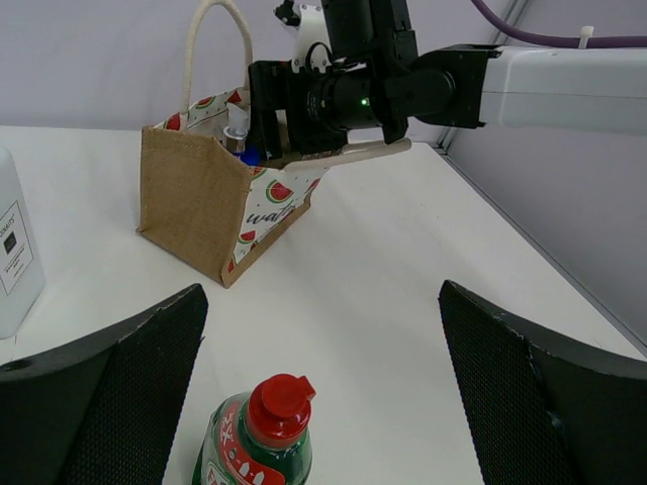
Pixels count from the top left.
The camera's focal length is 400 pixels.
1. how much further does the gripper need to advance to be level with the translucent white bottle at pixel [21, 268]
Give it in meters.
0.125 meters
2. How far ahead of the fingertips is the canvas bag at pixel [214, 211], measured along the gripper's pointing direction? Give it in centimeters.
21.7 centimeters
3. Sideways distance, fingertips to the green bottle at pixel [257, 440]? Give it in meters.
Left 0.031 meters
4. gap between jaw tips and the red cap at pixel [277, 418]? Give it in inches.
2.7 inches
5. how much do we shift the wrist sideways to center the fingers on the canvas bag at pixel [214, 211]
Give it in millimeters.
Left 118 millimeters
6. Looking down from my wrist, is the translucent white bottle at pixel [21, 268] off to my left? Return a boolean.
True
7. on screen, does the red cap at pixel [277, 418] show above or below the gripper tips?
Below
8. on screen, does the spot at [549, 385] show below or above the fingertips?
Below
